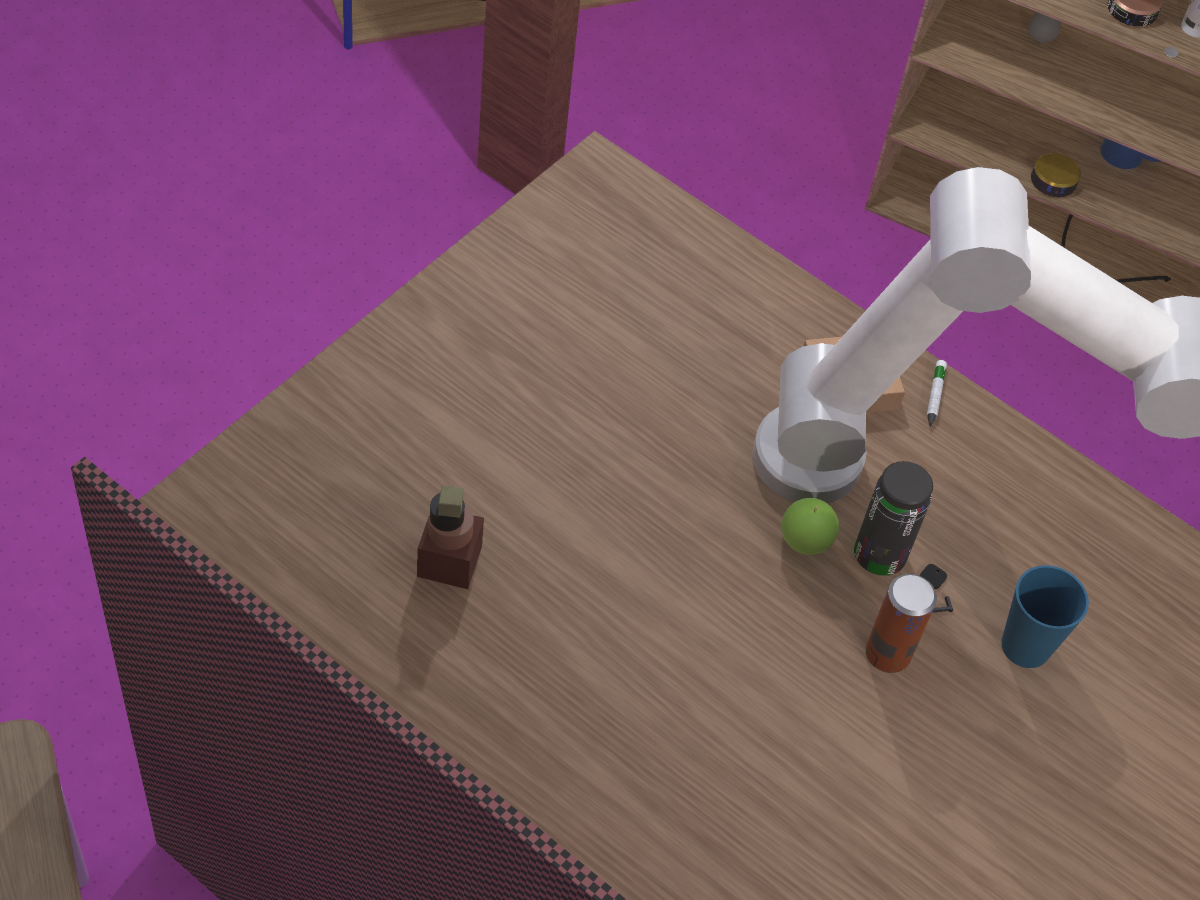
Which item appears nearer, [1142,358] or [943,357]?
[1142,358]

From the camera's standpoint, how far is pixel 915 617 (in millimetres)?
2112

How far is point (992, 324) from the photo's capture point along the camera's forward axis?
365.2 centimetres

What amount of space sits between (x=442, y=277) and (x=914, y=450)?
630mm

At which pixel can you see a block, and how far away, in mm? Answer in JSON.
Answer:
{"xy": [450, 501], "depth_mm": 2136}

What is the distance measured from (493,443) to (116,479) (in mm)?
1156

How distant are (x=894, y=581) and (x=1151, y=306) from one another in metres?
0.40

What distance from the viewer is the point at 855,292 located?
366.7 centimetres

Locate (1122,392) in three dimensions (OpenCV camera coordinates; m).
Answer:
(0.952, -0.105, 3.585)

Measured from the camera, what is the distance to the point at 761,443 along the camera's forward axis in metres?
2.34

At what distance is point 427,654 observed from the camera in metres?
2.18

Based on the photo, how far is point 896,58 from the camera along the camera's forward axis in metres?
4.05

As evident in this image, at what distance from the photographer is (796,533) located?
225.9cm

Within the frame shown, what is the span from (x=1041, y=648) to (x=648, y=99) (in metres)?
2.00

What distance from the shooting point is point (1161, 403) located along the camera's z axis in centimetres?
202.3

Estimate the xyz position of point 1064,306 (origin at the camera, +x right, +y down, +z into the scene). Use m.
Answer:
(0.475, -0.147, 2.012)

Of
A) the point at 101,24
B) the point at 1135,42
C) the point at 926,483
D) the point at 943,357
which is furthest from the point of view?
the point at 101,24

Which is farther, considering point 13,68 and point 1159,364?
point 13,68

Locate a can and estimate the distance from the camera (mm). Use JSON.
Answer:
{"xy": [900, 623], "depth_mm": 2127}
